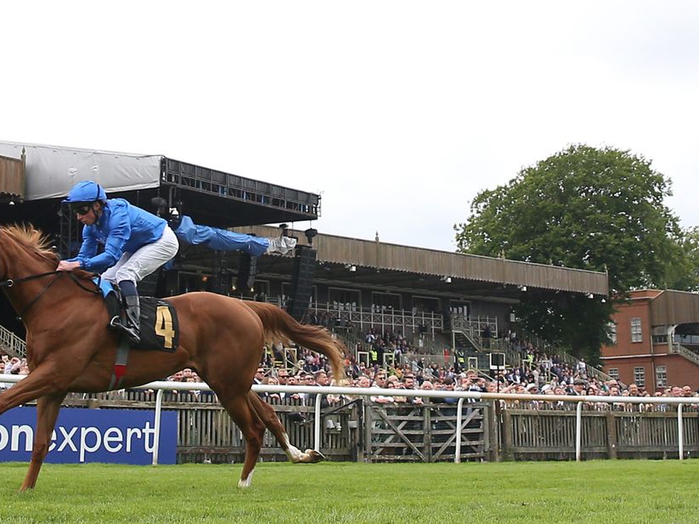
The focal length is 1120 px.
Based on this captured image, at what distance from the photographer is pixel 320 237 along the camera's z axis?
35305 mm

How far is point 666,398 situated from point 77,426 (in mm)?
10179

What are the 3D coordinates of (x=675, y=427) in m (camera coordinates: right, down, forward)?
(5.66, 2.88, 19.51)

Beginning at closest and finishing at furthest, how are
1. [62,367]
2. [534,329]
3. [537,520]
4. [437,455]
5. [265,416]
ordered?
[537,520] → [62,367] → [265,416] → [437,455] → [534,329]

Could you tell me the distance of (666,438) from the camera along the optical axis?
757 inches

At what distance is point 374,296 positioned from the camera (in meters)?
42.7

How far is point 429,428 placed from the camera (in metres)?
16.8

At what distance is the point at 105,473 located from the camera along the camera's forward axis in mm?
10383

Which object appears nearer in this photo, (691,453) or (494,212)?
(691,453)

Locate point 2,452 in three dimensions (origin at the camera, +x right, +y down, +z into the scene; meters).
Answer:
(-4.04, 2.21, 12.99)

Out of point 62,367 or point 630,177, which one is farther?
point 630,177

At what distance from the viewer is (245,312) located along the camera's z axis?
9.11 metres

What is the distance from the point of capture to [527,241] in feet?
179

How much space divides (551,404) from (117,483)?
19780 millimetres

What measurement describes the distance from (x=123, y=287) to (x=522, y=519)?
3705 mm

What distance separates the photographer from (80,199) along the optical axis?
8342 mm

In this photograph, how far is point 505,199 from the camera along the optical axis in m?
56.4

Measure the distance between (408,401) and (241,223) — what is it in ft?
49.3

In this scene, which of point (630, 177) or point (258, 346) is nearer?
point (258, 346)

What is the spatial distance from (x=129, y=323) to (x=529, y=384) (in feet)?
91.0

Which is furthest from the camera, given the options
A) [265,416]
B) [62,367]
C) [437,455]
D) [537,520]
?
[437,455]

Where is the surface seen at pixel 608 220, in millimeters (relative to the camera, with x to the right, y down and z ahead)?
(12127, -1944, 52570)

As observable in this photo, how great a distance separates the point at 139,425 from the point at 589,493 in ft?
25.0
